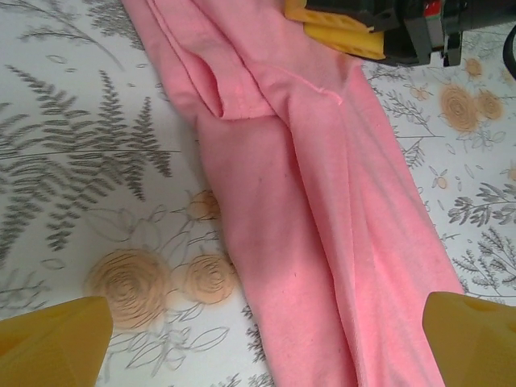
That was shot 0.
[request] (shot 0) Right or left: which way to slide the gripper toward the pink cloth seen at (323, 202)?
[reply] That's right.
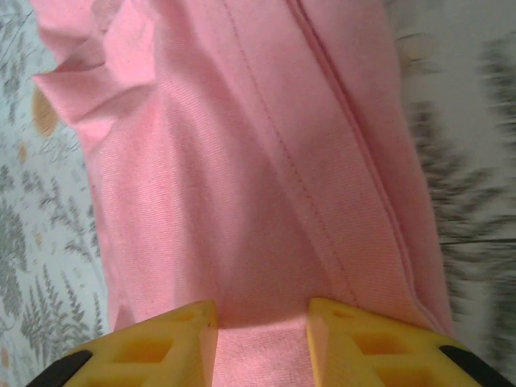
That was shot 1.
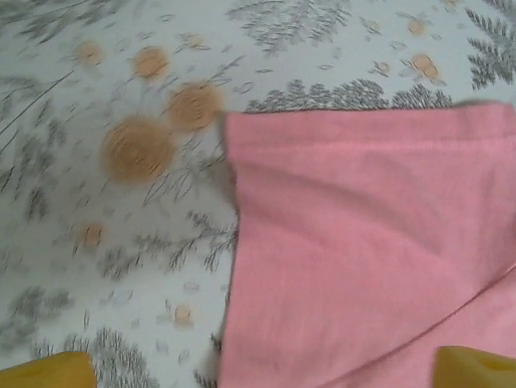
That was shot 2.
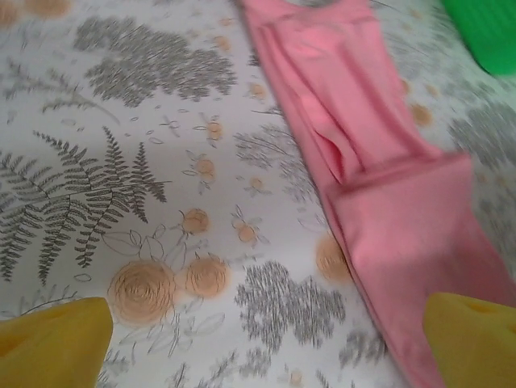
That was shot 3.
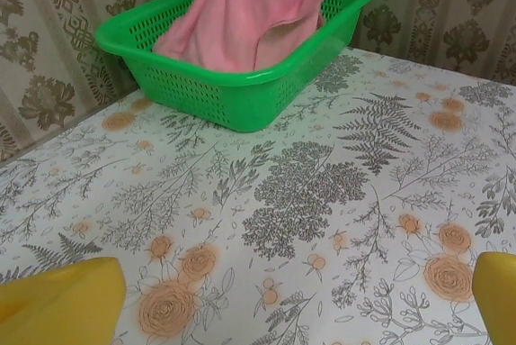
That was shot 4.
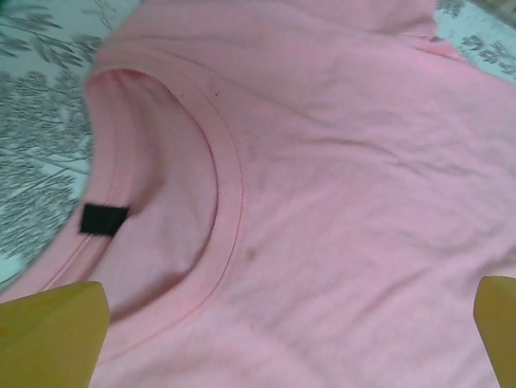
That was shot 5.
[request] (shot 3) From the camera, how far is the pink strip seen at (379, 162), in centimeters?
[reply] That's 28.1 centimeters.
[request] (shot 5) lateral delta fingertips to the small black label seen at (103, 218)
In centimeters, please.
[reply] Something like 9.8 centimeters left.
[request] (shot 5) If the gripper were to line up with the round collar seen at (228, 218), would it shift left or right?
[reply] Left!
